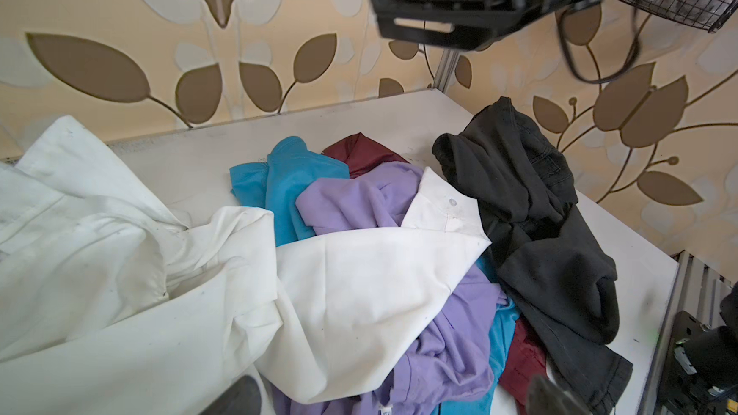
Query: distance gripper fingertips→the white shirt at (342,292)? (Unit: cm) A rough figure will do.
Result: 21
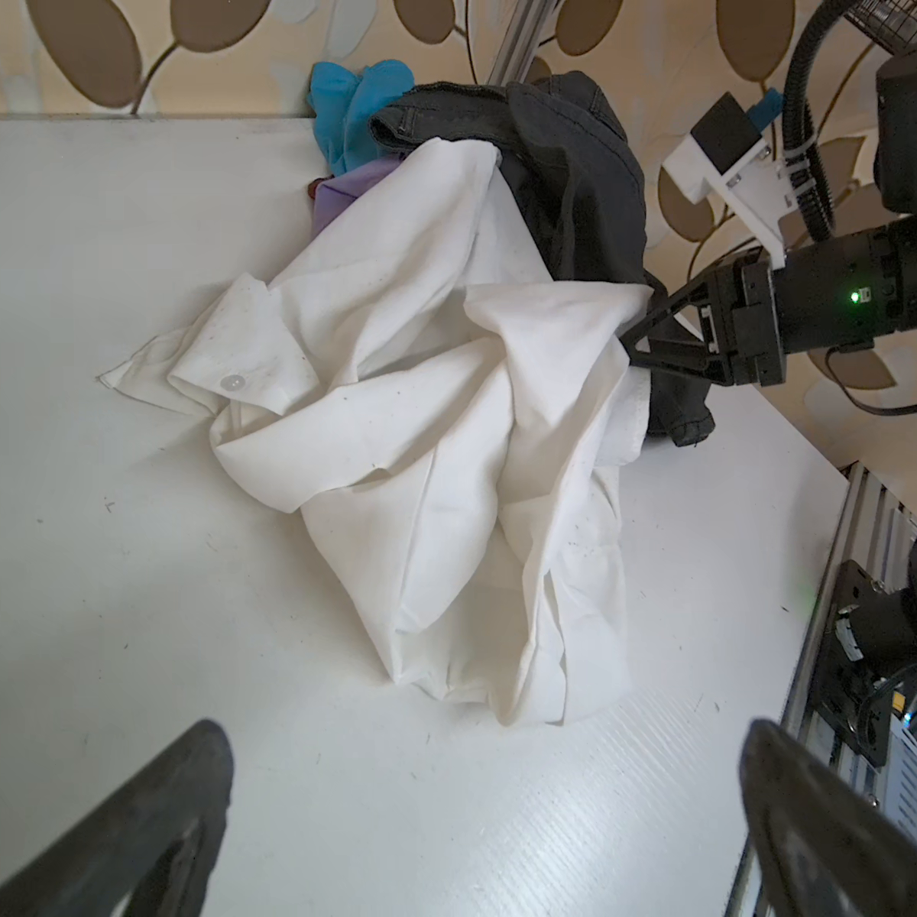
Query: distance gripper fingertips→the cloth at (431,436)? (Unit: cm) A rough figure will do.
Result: 20
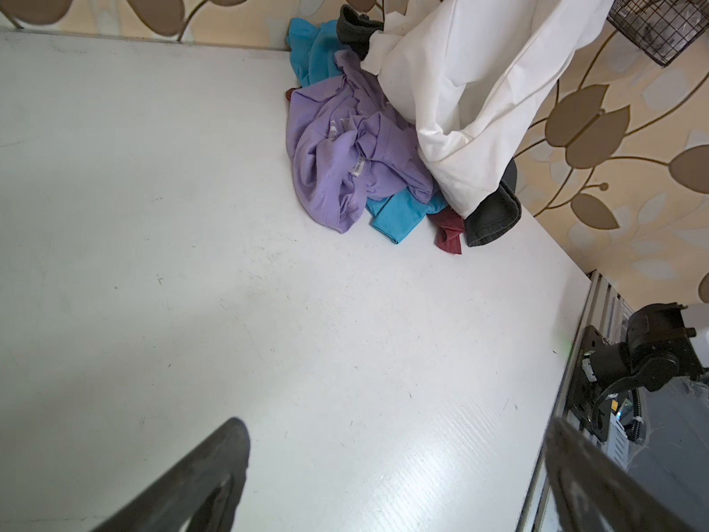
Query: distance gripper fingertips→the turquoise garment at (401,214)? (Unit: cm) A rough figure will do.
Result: 36
